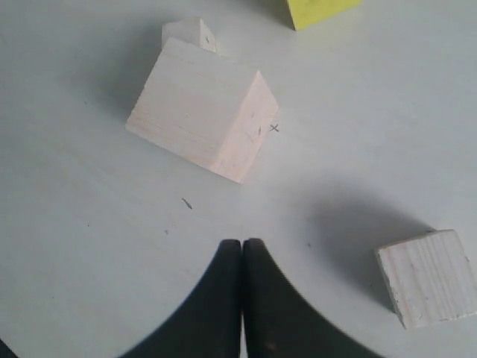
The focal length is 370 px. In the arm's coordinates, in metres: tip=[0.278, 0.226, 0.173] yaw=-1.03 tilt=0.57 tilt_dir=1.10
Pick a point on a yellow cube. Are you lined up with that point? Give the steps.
Yellow cube: pixel (307, 11)
Where the gripper would land: (310, 233)
Offset right in the picture ≈ 0.000 m
Offset up in the picture ≈ 0.186 m
Picture right, in the arm's axes = (cos(yaw), sin(yaw)) = (cos(-1.03), sin(-1.03)) = (0.515, -0.857)
Picture up, in the arm's axes = (-sin(yaw), cos(yaw)) = (0.857, 0.515)
Move = offset right × picture right + offset up × picture up = 0.000 × (0.515, -0.857) + 0.186 × (0.857, 0.515) = (0.159, 0.096) m
New position = tip + move = (0.278, 0.226) + (0.159, 0.096) = (0.437, 0.322) m
Distance to move = √(0.159² + 0.096²) = 0.186 m
Lined up (within 0.02 m)? 0.186 ≥ 0.02, so no
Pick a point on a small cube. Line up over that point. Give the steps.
Small cube: pixel (426, 268)
Where the gripper would land: (310, 233)
Offset right in the picture ≈ 0.077 m
Offset up in the picture ≈ -0.016 m
Picture right, in the arm's axes = (cos(yaw), sin(yaw)) = (cos(-1.03), sin(-1.03)) = (0.515, -0.857)
Picture up, in the arm's axes = (-sin(yaw), cos(yaw)) = (0.857, 0.515)
Move = offset right × picture right + offset up × picture up = 0.077 × (0.515, -0.857) + (-0.016) × (0.857, 0.515) = (0.026, -0.074) m
New position = tip + move = (0.278, 0.226) + (0.026, -0.074) = (0.304, 0.152) m
Distance to move = √(0.026² + (-0.074)²) = 0.078 m
Lined up to begin with (within 0.02 m)? 0.078 ≥ 0.02, so no
